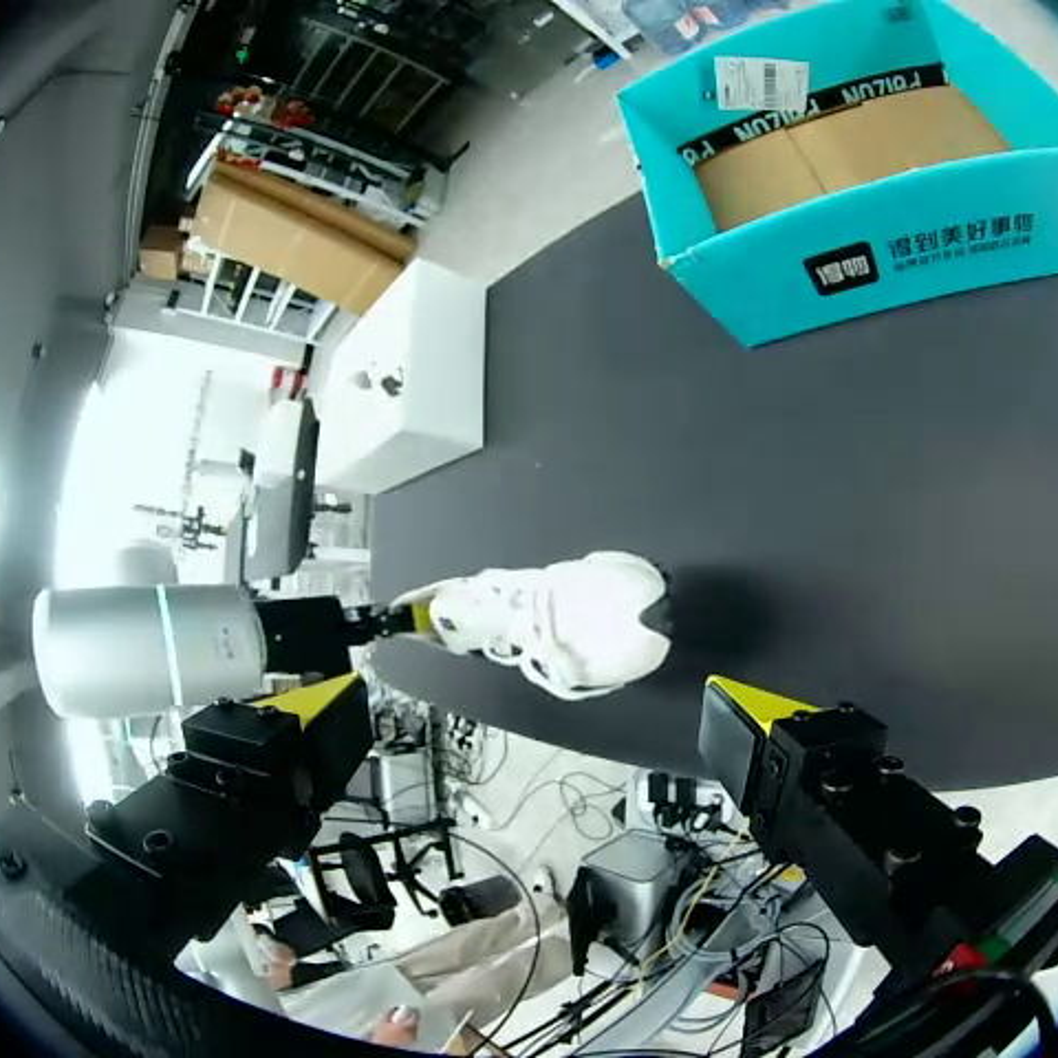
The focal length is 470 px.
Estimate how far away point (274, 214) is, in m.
2.345
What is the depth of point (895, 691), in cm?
27.0
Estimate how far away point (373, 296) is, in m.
3.286
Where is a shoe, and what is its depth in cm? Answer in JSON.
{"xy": [583, 627], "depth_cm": 31.6}
